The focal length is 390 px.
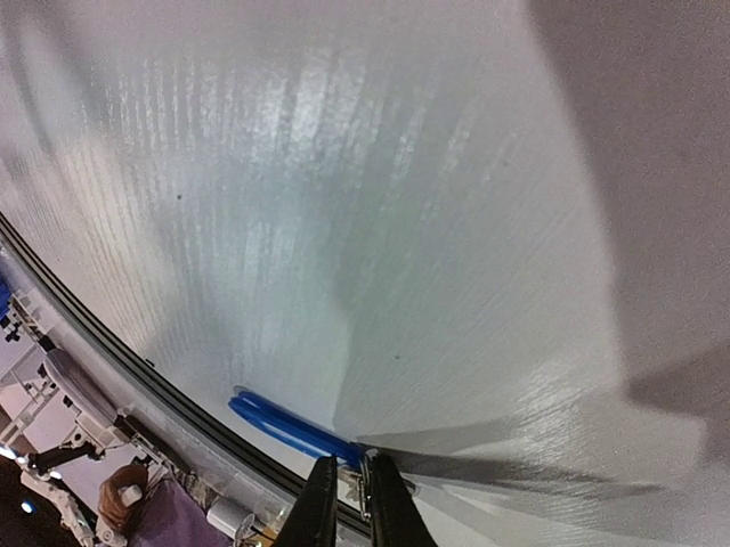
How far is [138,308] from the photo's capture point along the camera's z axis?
109 mm

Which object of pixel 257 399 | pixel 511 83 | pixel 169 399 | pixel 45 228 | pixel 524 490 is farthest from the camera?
pixel 169 399

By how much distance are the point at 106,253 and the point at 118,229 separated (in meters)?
0.022

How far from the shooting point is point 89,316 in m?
0.171

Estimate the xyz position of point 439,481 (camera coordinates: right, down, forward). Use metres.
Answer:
(0.020, 0.049, 0.083)

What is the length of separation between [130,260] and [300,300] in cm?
5.7

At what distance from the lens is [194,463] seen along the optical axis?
385 mm

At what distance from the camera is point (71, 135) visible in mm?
66

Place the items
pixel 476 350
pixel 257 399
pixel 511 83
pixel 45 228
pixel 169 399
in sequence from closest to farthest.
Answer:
pixel 511 83
pixel 476 350
pixel 257 399
pixel 45 228
pixel 169 399

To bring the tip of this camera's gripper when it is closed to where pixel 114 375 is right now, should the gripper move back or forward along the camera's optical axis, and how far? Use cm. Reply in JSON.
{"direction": "forward", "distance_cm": 14.2}

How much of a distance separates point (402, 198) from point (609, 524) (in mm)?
84

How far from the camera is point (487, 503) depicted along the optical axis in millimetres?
80

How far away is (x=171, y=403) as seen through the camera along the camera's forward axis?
0.605ft

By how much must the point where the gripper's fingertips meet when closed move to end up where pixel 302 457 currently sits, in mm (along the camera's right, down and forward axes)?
(-18, 9, 26)

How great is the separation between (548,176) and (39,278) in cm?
30.4

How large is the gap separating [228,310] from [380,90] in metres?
0.056

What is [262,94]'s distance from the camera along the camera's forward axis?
3.8 cm

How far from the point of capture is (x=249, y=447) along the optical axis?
16.1 cm

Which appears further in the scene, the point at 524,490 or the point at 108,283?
the point at 108,283

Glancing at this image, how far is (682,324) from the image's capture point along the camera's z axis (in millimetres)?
29

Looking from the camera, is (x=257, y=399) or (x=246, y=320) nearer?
(x=246, y=320)

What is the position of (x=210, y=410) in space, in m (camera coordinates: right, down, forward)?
(-0.060, 0.057, 0.148)

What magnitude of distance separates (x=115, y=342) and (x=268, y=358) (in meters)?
0.141

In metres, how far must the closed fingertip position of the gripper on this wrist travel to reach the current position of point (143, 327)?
0.086

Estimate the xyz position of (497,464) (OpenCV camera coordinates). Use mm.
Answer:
(27, 36, 64)

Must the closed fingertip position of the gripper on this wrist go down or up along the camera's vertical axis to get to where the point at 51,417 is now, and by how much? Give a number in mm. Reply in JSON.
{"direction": "down", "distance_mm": 1148}

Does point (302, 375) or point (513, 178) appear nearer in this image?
point (513, 178)
